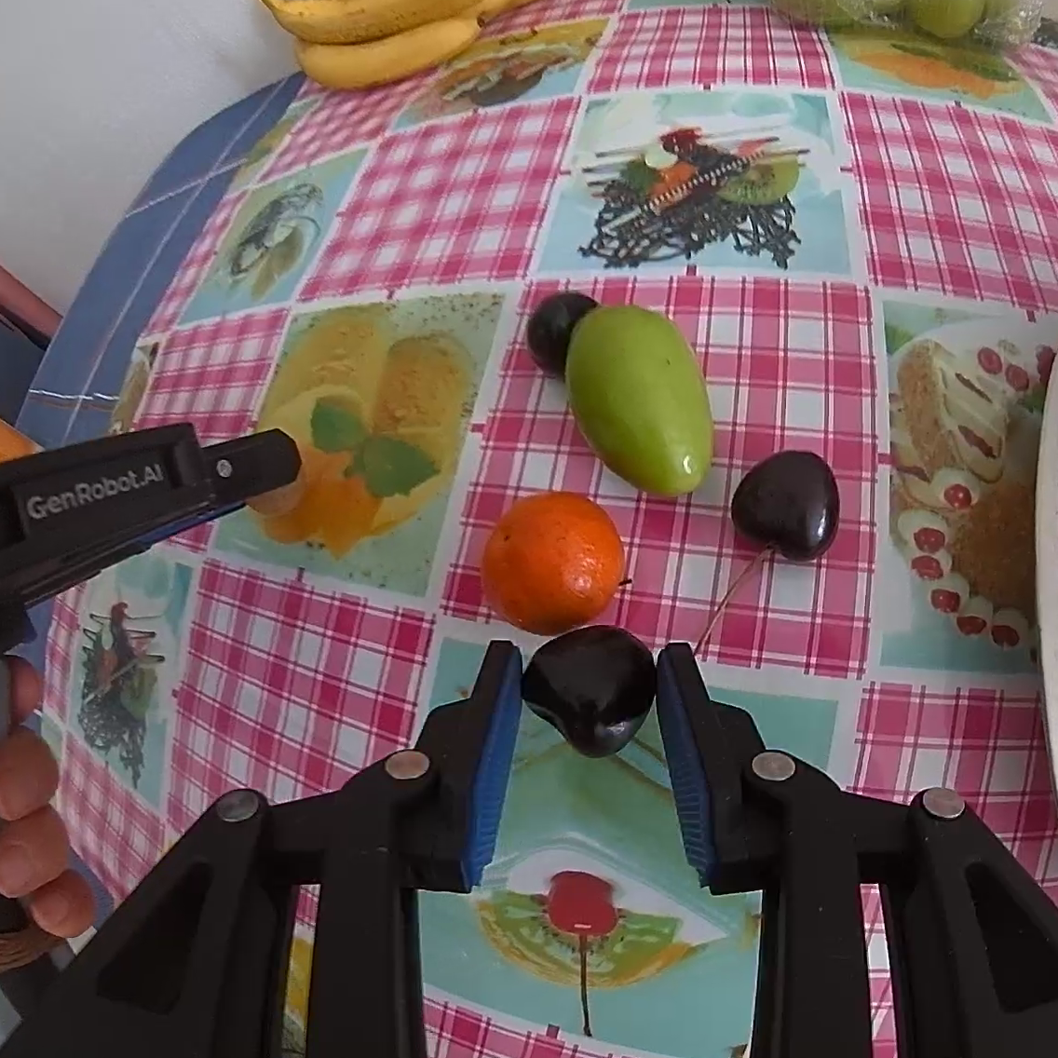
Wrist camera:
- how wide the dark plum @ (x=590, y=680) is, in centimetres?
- 2.7 cm
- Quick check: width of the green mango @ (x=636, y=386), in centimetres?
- 3.4 cm
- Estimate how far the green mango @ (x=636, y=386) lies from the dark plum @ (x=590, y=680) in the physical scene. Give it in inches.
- 2.8 in
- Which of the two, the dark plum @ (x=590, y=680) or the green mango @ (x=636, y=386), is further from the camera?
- The green mango
